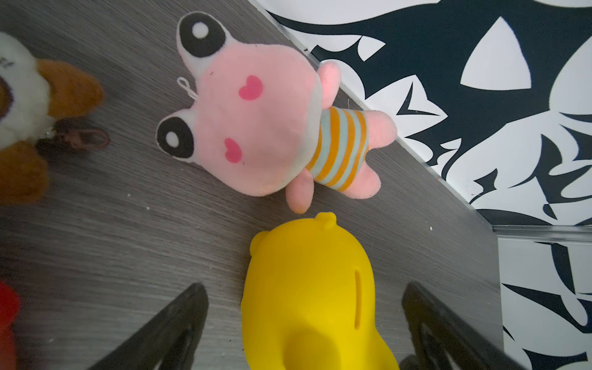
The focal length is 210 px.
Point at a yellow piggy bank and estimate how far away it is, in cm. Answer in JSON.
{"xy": [307, 305], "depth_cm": 11.3}
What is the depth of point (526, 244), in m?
0.608
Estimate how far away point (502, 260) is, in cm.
63.1
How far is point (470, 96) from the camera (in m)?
0.312
